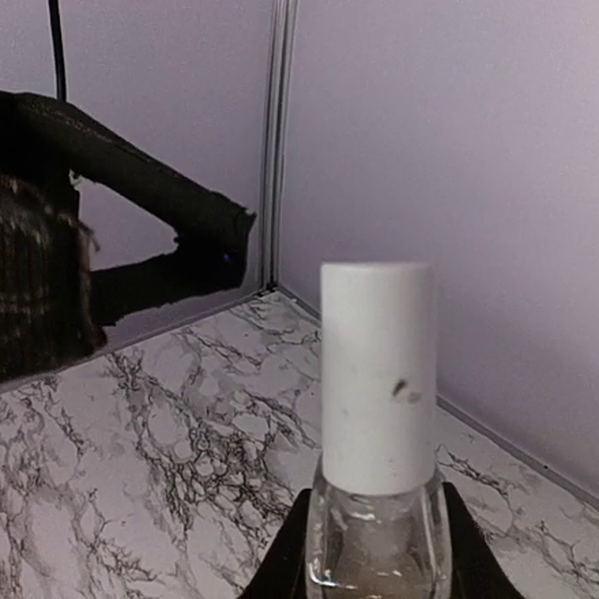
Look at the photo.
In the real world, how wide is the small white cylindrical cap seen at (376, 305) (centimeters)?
1.5
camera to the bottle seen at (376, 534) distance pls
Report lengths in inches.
2.4
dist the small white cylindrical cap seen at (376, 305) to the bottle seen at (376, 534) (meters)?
0.035
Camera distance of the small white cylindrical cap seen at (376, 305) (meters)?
0.056
